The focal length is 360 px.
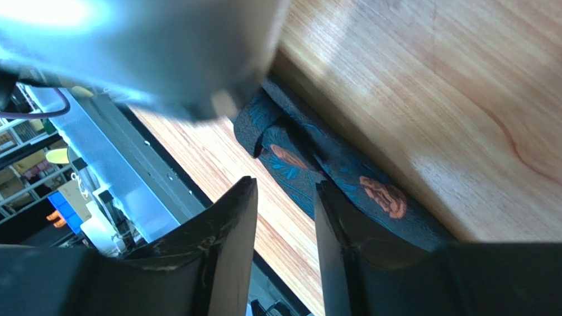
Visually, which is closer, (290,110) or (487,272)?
(487,272)

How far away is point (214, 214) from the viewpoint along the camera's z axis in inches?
4.07

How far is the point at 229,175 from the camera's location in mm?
265

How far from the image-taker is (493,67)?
0.091m

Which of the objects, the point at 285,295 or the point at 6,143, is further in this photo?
the point at 6,143

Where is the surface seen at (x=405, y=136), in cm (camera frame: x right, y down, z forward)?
(4.4, -0.8, 12.6)

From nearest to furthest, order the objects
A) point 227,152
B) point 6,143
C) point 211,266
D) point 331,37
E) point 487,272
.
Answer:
point 487,272 → point 211,266 → point 331,37 → point 227,152 → point 6,143

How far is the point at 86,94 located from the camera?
45.0 cm

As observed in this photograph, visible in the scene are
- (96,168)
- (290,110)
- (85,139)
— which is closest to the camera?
(290,110)

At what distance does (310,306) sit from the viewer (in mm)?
300

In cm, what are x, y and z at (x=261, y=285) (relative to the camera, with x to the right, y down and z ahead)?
(-1.9, 12.4, 35.6)

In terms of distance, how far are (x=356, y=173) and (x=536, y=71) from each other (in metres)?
0.073

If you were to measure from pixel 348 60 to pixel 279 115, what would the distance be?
0.040 meters

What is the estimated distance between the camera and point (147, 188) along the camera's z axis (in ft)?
1.612

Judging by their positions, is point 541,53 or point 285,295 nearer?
point 541,53

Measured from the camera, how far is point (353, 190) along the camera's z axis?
15.0cm

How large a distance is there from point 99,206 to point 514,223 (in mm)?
1054

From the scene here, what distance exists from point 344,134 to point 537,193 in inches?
2.72

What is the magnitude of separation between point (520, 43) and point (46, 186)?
5017 millimetres

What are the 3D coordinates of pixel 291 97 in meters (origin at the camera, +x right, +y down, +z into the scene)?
(0.005, -0.025, 0.148)

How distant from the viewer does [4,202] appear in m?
4.043

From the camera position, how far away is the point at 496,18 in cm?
8.4

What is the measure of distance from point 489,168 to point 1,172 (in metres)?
5.031
